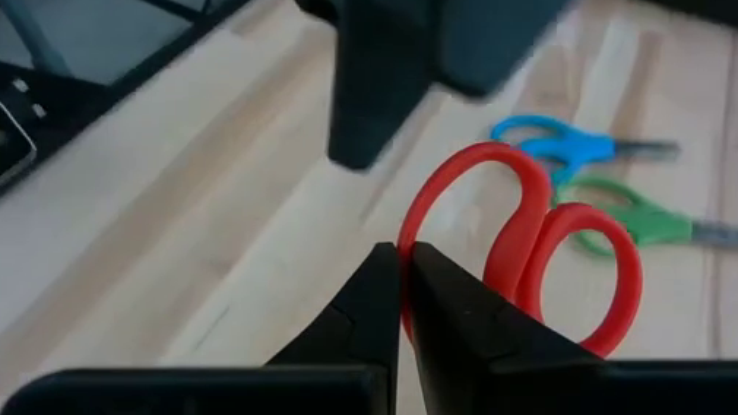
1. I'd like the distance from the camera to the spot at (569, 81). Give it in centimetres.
Around 35.4 cm.
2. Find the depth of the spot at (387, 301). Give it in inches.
Around 3.0 in.
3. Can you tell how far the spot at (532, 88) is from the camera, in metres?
Around 0.347 m.
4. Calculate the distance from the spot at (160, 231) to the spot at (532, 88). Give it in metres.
Around 0.269 m.
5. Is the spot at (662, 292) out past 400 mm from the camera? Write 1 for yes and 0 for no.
0
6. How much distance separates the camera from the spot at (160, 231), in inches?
Around 10.2 in.
